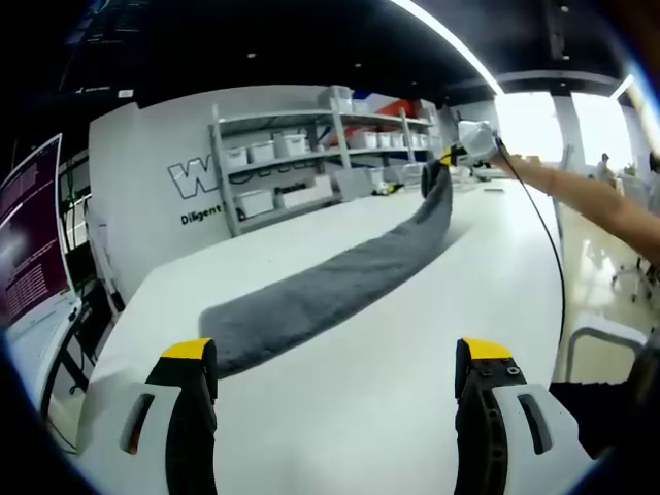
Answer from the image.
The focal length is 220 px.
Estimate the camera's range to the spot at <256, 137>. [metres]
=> ~2.57 meters
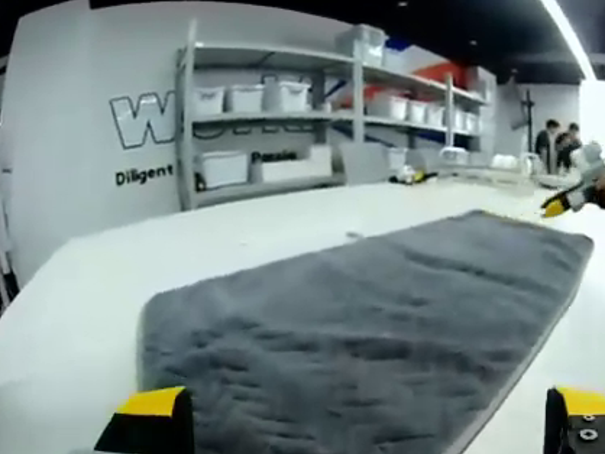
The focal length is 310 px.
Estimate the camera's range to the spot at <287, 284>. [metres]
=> ~0.35 meters
